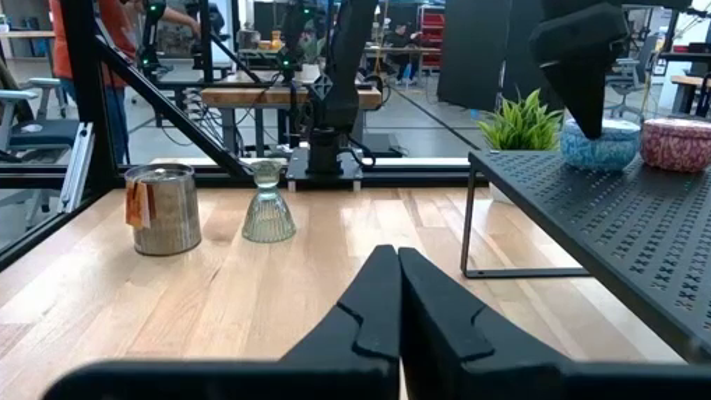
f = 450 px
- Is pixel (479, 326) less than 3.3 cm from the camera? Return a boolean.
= False
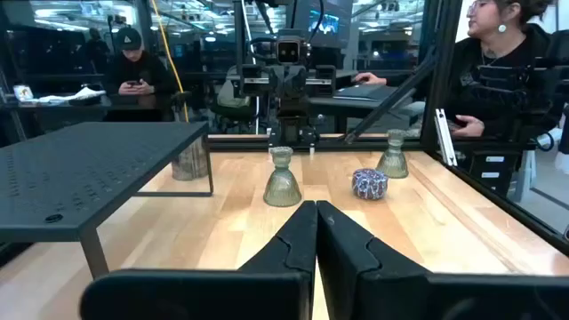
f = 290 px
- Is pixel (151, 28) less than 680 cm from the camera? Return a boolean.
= True
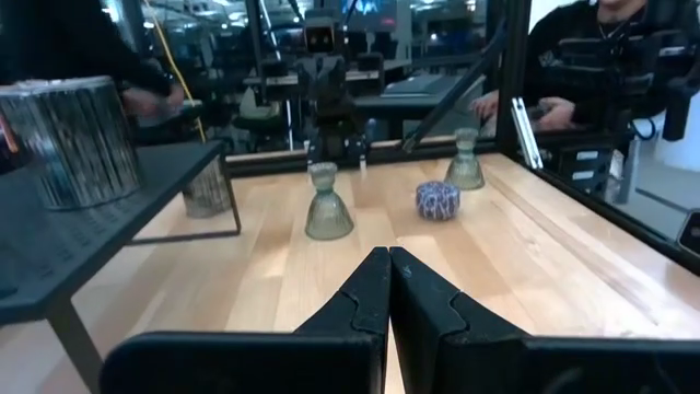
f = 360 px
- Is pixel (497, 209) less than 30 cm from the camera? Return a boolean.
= False
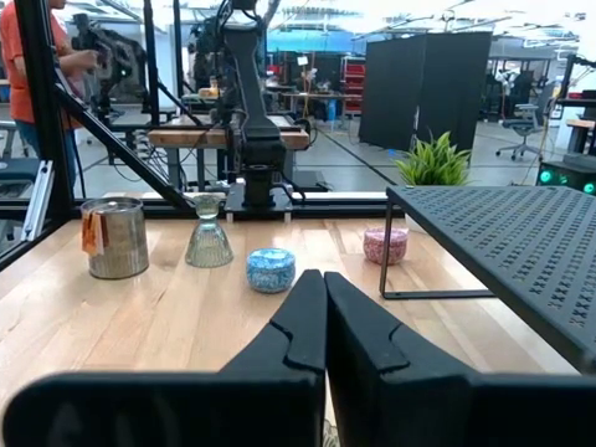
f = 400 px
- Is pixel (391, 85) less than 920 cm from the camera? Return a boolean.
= True
